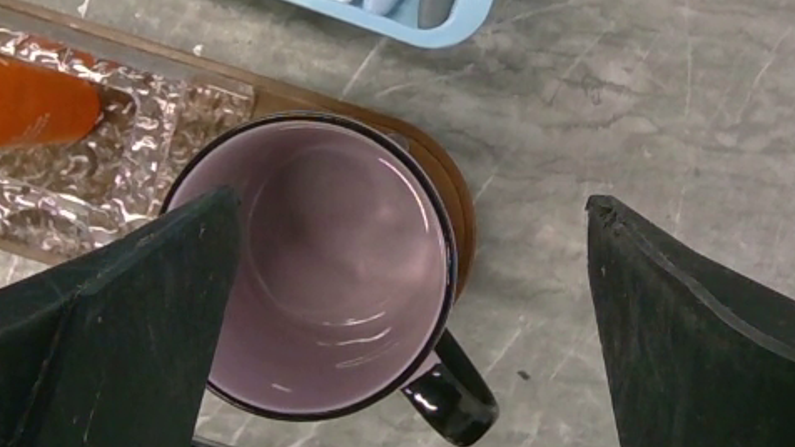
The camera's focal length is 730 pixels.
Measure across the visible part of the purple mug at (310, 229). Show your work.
Real size: about 8.8 cm
Endpoints: (281, 114), (356, 408)
Size in the image = sqrt((356 - 281)^2 + (408 - 114)^2) = 303 px
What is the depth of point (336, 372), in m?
0.23
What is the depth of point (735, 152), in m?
0.33
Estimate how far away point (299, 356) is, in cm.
24.4
